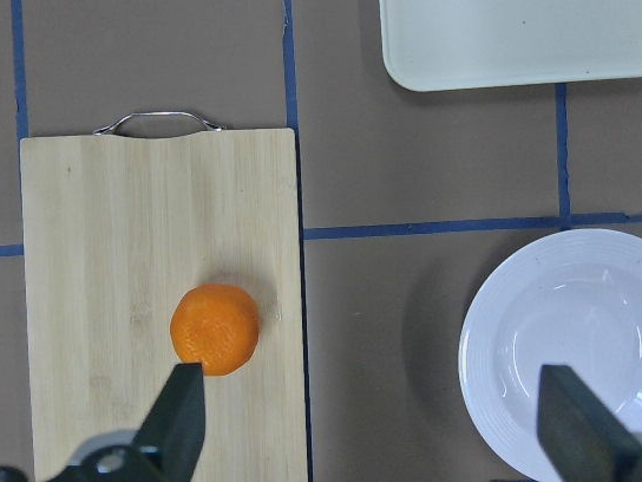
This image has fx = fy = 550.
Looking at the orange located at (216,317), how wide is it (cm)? Looks like 6.9 cm.
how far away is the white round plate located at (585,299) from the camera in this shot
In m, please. Roughly 0.485 m from the viewpoint.
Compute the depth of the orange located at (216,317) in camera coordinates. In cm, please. Estimated at 42.3 cm.
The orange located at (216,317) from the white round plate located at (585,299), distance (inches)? I'd say 12.7 in.
